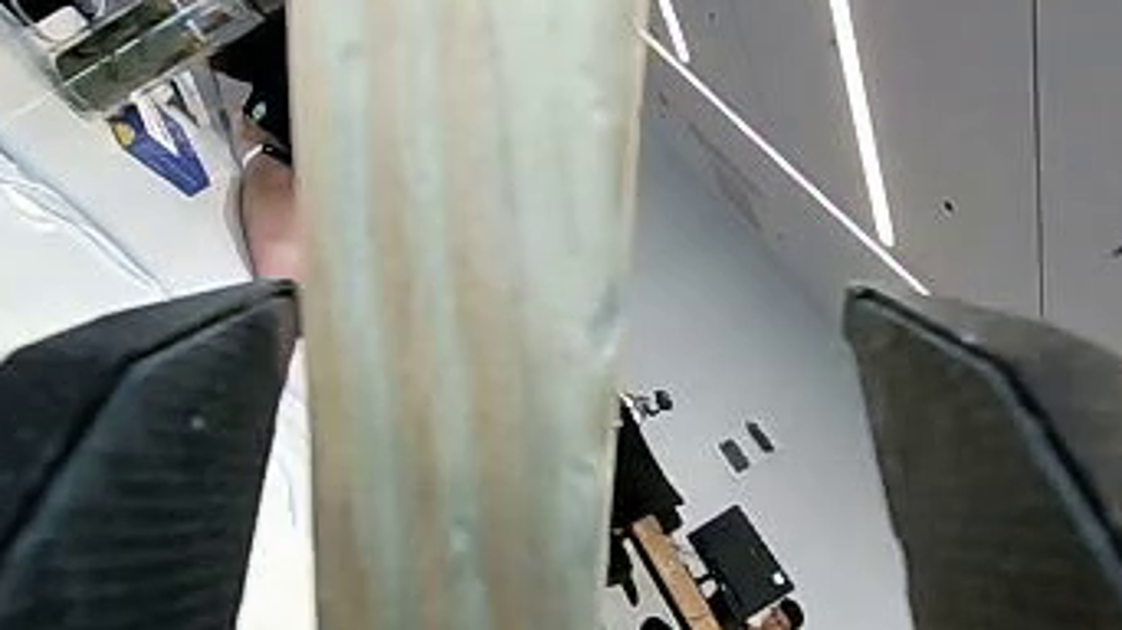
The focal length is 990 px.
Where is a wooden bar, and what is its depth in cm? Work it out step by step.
Location: (464, 4)
Edges: (309, 383), (610, 404)
Apparent span = √((610 - 309)² + (404 - 383)²) = 302 px
Real span ≈ 2.6 cm
Distance = focal length × real span / apparent span = 990 × 2.6 / 302 = 8.5 cm
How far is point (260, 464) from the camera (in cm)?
9.2
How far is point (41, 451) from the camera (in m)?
0.062
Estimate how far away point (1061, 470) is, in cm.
6.1
